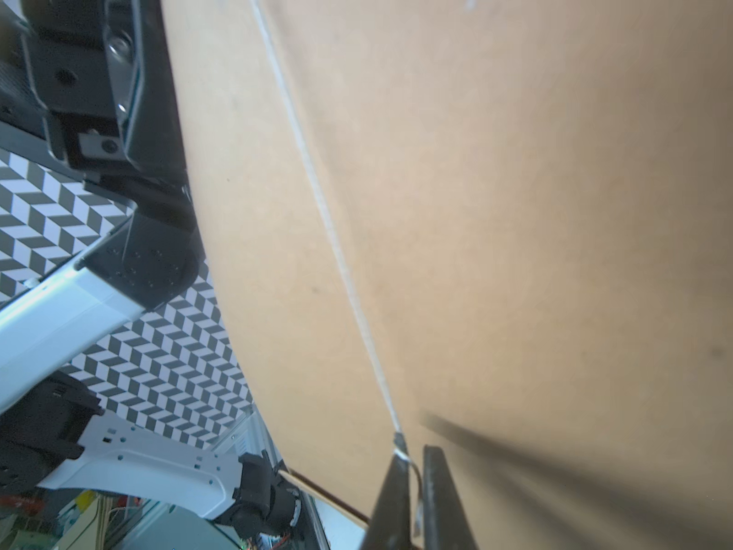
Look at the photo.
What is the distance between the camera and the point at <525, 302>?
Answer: 5.8 centimeters.
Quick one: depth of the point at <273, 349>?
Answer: 14.9 centimeters.
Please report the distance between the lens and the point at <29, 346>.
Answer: 26.9 centimeters.
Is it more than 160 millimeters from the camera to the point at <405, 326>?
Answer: No.
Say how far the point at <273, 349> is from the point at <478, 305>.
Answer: 11.1 centimeters.
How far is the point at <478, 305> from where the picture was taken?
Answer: 6.6 centimeters.
